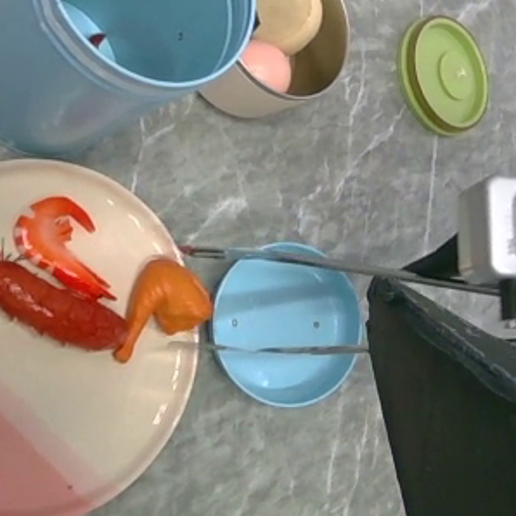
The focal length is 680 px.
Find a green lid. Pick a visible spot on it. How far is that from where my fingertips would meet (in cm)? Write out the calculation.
Where the fingertips would meet: at (171, 289), depth: about 14.9 cm
Green lid: at (440, 64), depth: about 62.9 cm
Forward = object depth - fingertip depth = 62.9 - 14.9 = 48.0 cm
Right of the fingertips: about 23.2 cm
Down from the fingertips: about -15.2 cm
Straight-line distance = sqrt(forward^2 + right^2 + down^2) = sqrt(48.0^2 + 23.2^2 + (-15.2)^2) = 55.4 cm
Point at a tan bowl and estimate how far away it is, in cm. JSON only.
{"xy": [238, 92], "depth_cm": 46.5}
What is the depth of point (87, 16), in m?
0.436
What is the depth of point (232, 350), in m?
0.466
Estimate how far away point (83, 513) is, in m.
0.391
